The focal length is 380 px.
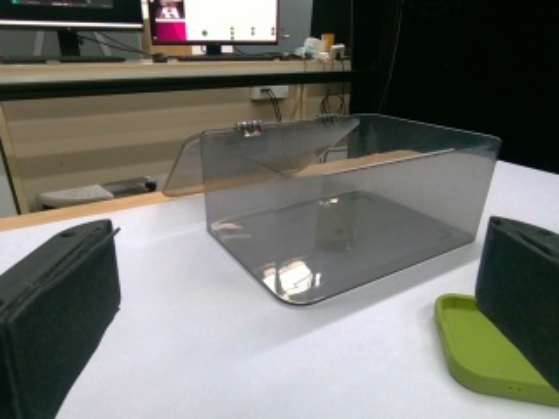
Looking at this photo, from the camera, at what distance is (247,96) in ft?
5.13

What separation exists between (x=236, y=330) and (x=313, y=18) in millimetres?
2218

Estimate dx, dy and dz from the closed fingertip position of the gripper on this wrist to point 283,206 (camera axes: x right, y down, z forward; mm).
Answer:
(-1, -8, 131)

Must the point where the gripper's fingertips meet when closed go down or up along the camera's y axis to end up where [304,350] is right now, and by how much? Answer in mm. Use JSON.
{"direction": "down", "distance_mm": 79}

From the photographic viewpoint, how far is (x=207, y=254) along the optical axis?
0.34 metres

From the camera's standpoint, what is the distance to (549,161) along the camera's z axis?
1.13 metres

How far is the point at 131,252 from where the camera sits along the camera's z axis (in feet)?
1.10

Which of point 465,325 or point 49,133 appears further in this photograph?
point 49,133

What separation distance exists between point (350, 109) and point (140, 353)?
145.5cm

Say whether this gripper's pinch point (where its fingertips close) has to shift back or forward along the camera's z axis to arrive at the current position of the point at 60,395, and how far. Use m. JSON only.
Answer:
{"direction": "back", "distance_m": 0.048}

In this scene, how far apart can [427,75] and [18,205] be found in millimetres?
1542

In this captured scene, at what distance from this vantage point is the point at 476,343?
0.24 m

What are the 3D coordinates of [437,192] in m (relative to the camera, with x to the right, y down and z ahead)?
(0.125, -0.013, 0.307)

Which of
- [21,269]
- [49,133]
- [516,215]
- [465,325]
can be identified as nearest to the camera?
[21,269]

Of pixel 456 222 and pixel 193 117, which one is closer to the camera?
pixel 456 222

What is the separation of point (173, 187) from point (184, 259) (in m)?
0.15

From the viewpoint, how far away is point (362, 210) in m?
0.27

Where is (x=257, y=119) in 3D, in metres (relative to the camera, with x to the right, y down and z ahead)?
(-0.096, -0.387, 1.624)

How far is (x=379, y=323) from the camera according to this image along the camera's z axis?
0.26 meters

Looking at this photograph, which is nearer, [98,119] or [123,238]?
[123,238]

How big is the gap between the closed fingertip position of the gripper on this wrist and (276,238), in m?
0.14

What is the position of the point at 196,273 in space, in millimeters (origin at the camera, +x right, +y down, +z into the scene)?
(-68, 52, 307)

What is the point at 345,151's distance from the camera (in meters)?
0.47

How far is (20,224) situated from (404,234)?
424 mm

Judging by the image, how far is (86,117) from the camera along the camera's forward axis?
1.26 meters

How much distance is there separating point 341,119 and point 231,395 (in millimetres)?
335

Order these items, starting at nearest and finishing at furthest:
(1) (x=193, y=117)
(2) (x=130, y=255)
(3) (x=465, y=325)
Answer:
1. (3) (x=465, y=325)
2. (2) (x=130, y=255)
3. (1) (x=193, y=117)
